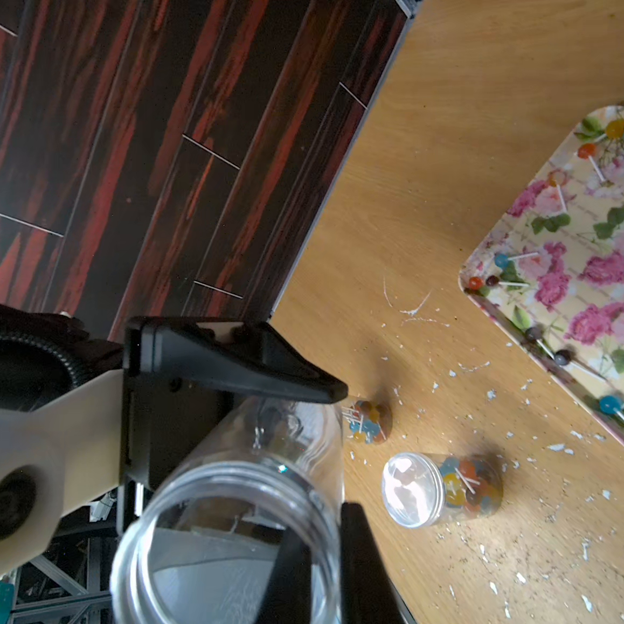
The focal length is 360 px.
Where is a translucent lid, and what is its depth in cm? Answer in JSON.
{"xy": [412, 481], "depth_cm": 30.2}
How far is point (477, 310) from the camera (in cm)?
41.9
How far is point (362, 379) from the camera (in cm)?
53.0
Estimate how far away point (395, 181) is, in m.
0.577
